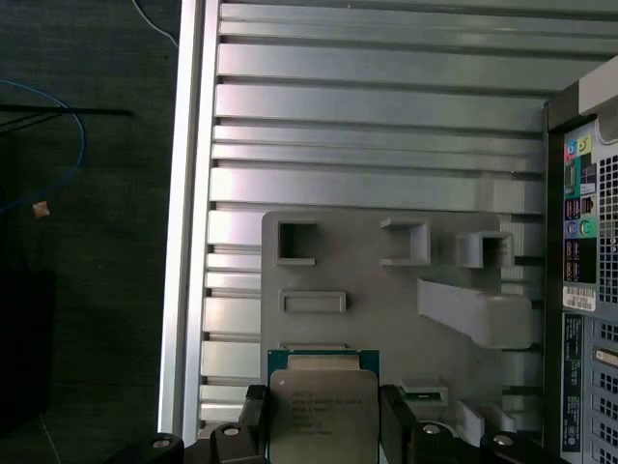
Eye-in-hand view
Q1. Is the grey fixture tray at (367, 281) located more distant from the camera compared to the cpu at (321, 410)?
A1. Yes

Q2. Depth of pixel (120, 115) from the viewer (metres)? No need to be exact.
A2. 1.22

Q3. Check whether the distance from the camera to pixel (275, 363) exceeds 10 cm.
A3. Yes

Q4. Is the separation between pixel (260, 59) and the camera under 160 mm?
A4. No

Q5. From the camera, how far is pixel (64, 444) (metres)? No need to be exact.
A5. 1.18

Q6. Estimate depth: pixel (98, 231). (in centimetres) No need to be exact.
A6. 120

